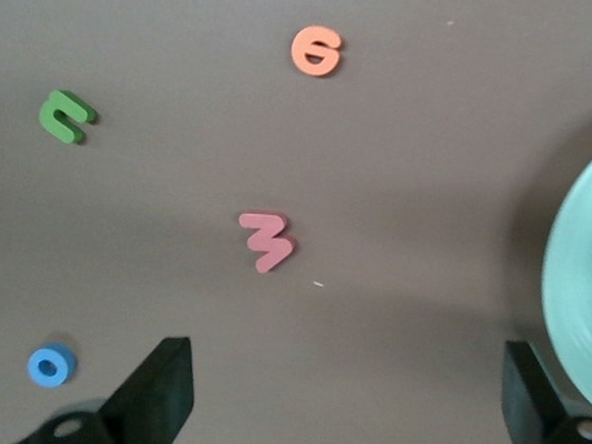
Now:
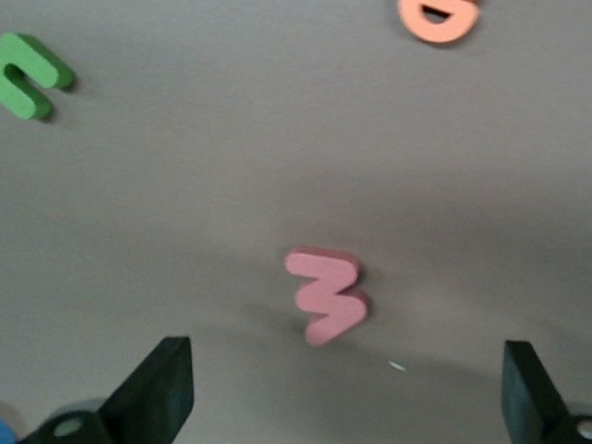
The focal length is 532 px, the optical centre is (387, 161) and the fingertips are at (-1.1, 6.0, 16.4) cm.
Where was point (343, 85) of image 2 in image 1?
[264, 106]
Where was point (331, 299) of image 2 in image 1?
[270, 241]
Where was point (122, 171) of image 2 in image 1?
[132, 172]
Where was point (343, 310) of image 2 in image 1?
[278, 248]
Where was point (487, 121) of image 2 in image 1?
[354, 121]
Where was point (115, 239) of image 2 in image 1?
[131, 216]
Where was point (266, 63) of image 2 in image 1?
[215, 96]
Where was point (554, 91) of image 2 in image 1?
[392, 99]
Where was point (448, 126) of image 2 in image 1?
[331, 126]
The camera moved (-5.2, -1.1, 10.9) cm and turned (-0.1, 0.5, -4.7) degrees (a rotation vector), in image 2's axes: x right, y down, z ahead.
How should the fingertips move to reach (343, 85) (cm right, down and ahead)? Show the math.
In image 1: (264, 106)
Lens distortion: small
Without the rotation = (264, 106) rotated by (0.1, -0.5, 4.7) degrees = (264, 95)
Shift in x = 264 - 343 = -79 px
Pixels from centre = 264 - 387 = -123 px
Depth = (focal length × move right - pixels from centre × move ahead) / shift = (532 × (-5.2) - (-123) × 10.9) / (-79) = (-2766.4 - (-1340.7)) / (-79) = -1425.7 / (-79) = 18.0 cm
Right of the camera = (x - centre x) × depth / focal length = (343 - 387) × 18.0 / 532 = -1.5 cm
Down from the camera = (y - centre y) × depth / focal length = (85 - 161) × 18.0 / 532 = -2.6 cm
From the fingertips = (right, down, depth) - fingertips = (-1.5, -2.6, 18.0) - (-1.1, 6.0, 16.4) = (-0.4, -8.6, 1.6) cm
If I closed now, would that point be between the fingertips? no
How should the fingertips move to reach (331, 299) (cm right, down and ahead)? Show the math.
In image 1: (270, 241)
Lens distortion: small
Without the rotation = (270, 241) rotated by (0.1, -0.5, 4.7) degrees = (259, 230)
Shift in x = 259 - 331 = -72 px
Pixels from centre = 259 - 387 = -128 px
Depth = (focal length × move right - pixels from centre × move ahead) / shift = (532 × (-5.2) - (-128) × 10.9) / (-72) = (-2766.4 - (-1395.2)) / (-72) = -1371.2 / (-72) = 19.0 cm
Right of the camera = (x - centre x) × depth / focal length = (331 - 387) × 19.0 / 532 = -2.0 cm
Down from the camera = (y - centre y) × depth / focal length = (299 - 161) × 19.0 / 532 = 4.9 cm
From the fingertips = (right, down, depth) - fingertips = (-2.0, 4.9, 19.0) - (-1.1, 6.0, 16.4) = (-0.9, -1.1, 2.6) cm
If I closed now, would that point be between the fingertips? no
